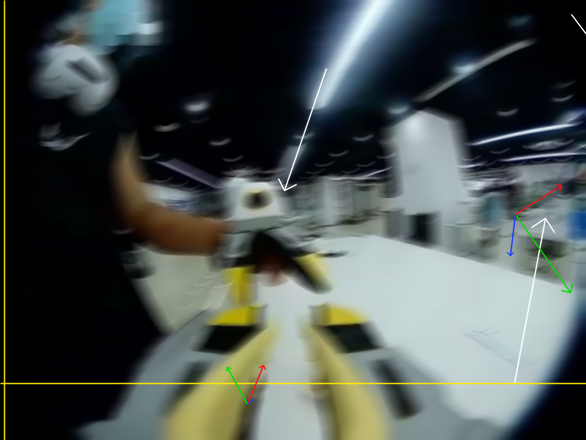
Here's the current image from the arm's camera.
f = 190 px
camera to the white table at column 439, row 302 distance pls 0.48 m
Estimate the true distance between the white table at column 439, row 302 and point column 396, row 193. 3.14 m
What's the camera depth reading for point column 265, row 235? 0.25 m
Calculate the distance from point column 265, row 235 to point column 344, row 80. 2.71 m
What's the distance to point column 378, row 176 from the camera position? 5.53 m
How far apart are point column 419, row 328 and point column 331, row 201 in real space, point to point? 5.77 m
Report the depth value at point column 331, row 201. 6.00 m
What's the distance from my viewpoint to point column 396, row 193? 3.15 m
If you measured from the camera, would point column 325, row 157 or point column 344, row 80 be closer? point column 344, row 80
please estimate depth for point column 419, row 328 0.39 m
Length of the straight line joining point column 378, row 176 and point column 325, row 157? 1.94 m
